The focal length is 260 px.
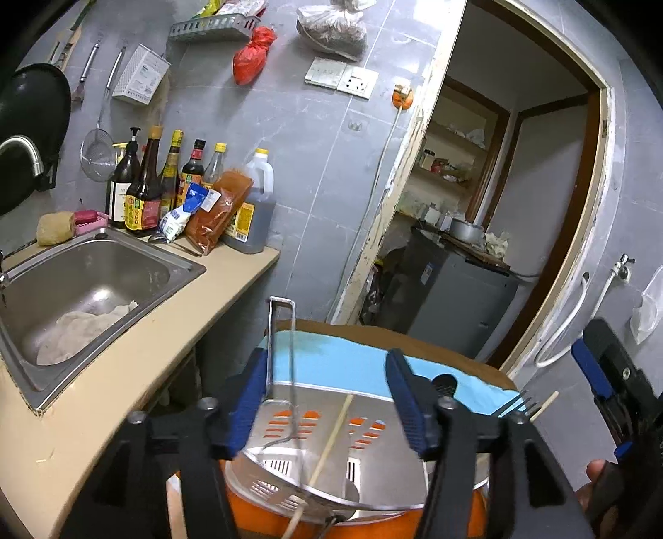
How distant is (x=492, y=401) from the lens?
1.192ft

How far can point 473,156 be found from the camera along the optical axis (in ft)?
5.24

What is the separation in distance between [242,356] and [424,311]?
798 millimetres

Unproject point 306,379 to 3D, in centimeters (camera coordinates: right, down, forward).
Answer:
(-2.6, 11.3, 30.3)

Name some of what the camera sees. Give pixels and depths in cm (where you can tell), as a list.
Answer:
- doorway [477,248]: 119.4 cm
- white slotted utensil holder [332,464]
- chopstick [332,440]
- bent wire utensil [286,356]
- steel sink [83,282]
- beige counter [124,365]: 21.9 cm

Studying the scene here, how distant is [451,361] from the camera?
428mm

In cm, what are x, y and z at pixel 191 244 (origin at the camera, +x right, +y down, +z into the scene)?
(-32.4, -10.6, 54.1)

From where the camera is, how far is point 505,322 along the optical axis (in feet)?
3.50

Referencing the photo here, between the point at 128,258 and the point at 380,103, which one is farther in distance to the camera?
the point at 380,103

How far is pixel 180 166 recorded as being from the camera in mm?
603

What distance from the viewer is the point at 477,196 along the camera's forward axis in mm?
1584

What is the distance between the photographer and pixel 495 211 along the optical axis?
1.46 metres

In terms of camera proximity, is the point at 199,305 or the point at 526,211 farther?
the point at 526,211

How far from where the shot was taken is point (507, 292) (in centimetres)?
103.9

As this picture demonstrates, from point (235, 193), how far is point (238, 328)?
45.4 centimetres

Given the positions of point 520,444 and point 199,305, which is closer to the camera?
point 520,444

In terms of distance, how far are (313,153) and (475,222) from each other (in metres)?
1.59

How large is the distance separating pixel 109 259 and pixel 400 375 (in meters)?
0.65
